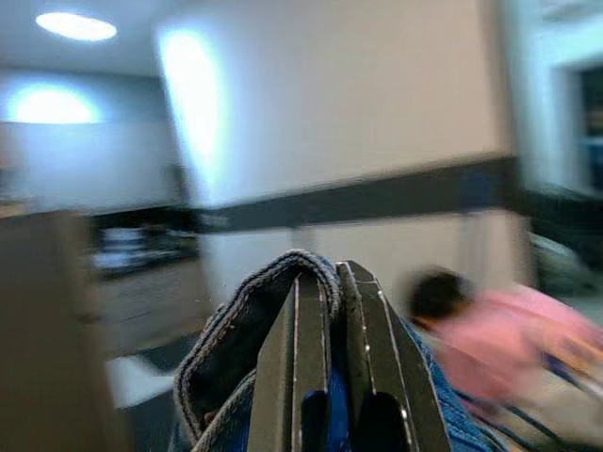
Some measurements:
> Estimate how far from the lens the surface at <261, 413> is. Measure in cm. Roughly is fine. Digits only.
7
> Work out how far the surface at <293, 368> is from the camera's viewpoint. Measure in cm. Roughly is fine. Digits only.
7
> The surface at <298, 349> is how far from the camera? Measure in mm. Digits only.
72
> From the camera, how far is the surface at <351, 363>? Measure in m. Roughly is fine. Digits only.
0.07
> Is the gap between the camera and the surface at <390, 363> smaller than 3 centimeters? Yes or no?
no
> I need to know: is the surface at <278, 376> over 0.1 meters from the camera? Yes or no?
no
